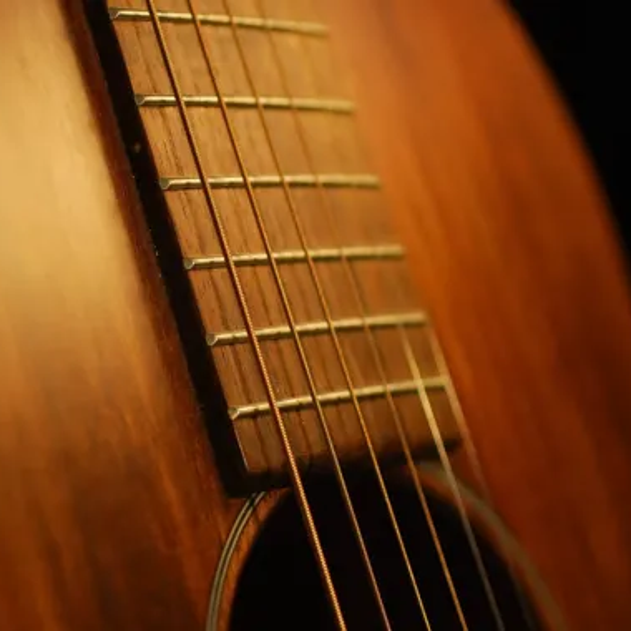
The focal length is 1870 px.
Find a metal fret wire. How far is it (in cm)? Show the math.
Pixel: (298, 256)
Opposite edges: (183, 263), (402, 251)
Apparent size = sqrt((402 - 183)^2 + (263 - 251)^2) = 219 px
Actual size: about 5.2 cm
Depth = focal length * actual size / apparent size = 1870 * 5.2 / 219 = 44.4 cm
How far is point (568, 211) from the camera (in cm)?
50.1
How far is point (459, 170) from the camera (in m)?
0.476
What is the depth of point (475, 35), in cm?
49.4
